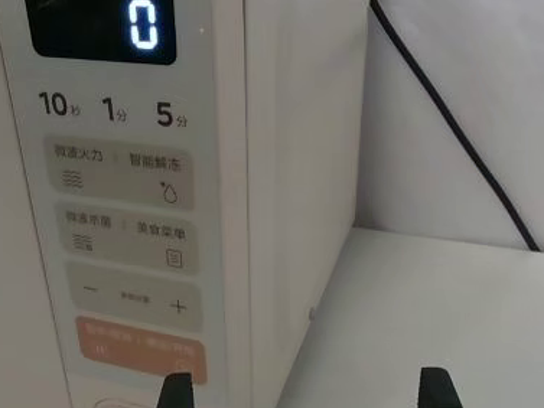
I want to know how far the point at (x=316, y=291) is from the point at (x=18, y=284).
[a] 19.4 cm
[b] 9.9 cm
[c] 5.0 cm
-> a
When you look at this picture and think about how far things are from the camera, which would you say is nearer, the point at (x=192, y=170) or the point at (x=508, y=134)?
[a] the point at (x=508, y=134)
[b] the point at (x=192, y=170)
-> b
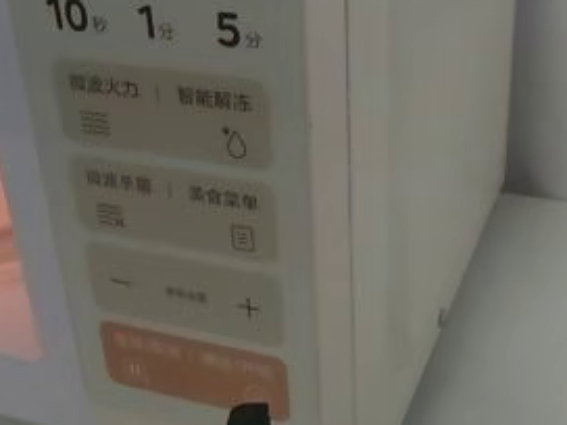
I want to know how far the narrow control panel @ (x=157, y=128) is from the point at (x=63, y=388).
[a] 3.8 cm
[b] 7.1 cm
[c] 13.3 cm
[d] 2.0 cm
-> c
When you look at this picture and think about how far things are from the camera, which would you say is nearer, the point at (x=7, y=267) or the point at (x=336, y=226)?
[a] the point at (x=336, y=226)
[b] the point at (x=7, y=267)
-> a
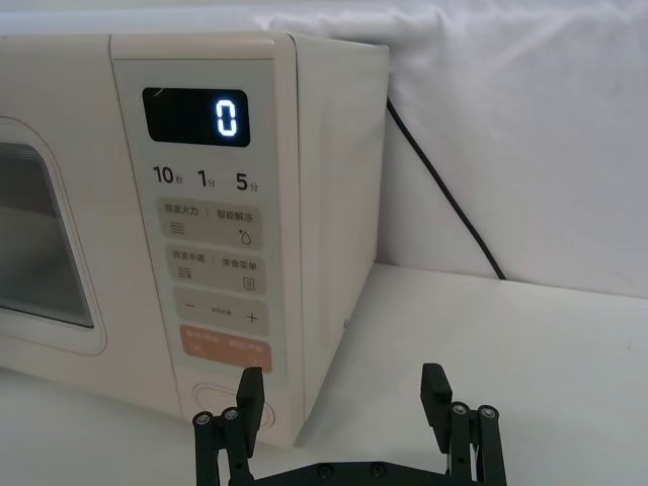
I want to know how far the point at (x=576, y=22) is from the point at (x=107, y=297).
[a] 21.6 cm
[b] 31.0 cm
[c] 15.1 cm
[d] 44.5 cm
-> d
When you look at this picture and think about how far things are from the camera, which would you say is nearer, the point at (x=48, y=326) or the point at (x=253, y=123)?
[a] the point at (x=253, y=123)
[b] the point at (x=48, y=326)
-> a
